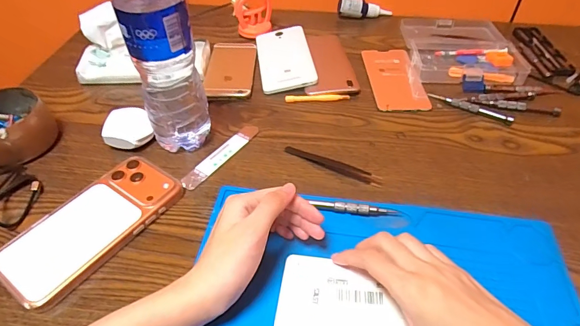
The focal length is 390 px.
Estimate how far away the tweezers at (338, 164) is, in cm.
42.5
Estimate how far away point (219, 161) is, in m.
0.439
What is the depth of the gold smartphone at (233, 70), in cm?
55.5
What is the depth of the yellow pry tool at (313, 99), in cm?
51.0
